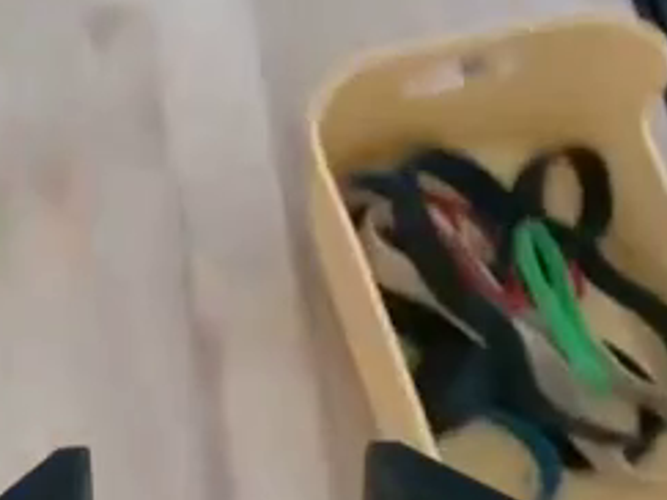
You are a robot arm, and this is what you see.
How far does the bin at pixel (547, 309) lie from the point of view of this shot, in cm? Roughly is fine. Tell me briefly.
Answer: Approximately 36 cm.
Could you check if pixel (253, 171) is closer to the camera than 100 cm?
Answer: Yes.
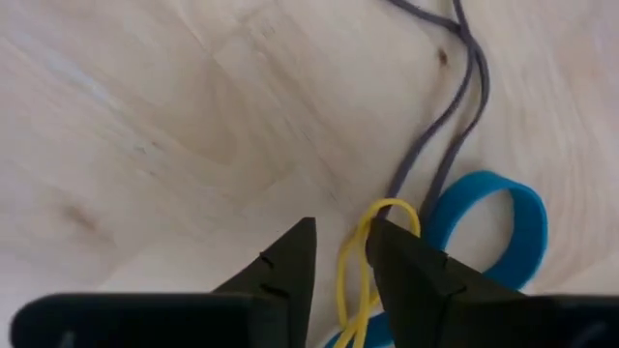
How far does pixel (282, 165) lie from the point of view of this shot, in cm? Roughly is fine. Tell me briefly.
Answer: Approximately 10 cm.
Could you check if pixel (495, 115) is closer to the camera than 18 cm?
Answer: Yes.
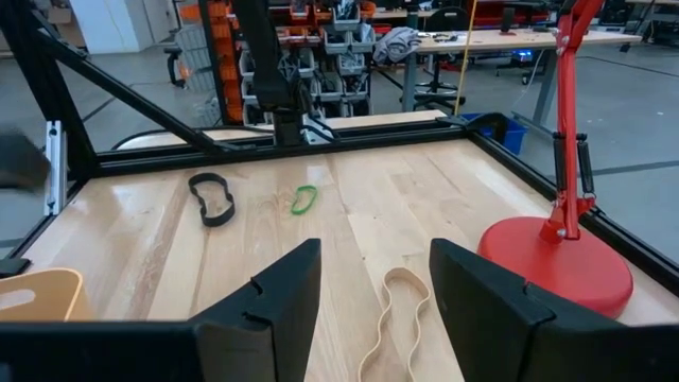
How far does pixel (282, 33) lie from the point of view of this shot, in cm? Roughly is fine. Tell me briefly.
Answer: Approximately 200 cm.
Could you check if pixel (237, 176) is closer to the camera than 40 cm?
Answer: No.
